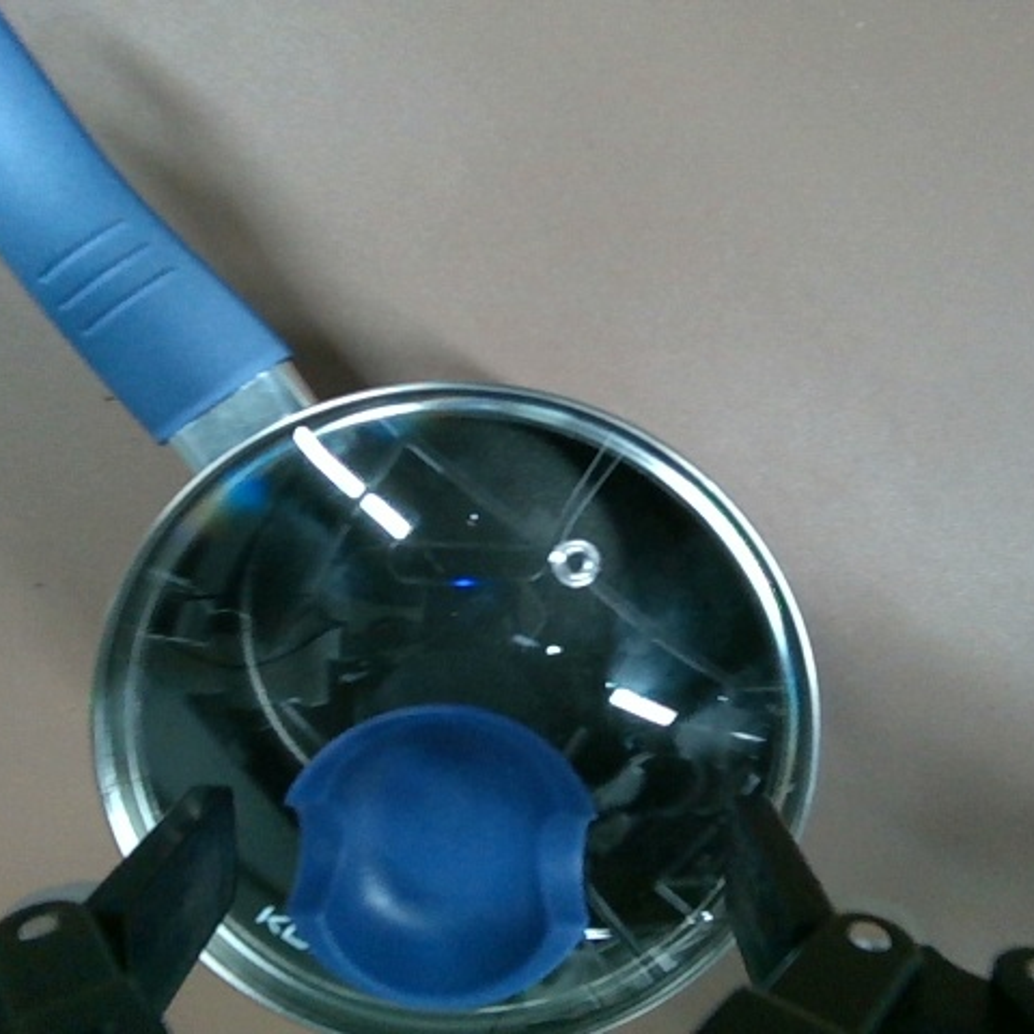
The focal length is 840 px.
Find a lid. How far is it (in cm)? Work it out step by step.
Pixel: (500, 550)
Endpoints: (95, 708), (815, 708)
Size in the image = 815 - 95 = 720 px
Real size ≈ 16.8 cm
Distance from the camera = focal length × real size / size in the image = 840 × 16.8 / 720 = 19.6 cm
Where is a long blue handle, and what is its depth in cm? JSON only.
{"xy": [136, 302], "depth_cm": 17.5}
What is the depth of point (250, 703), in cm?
21.4
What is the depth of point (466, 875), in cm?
15.1
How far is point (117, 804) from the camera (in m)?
0.20
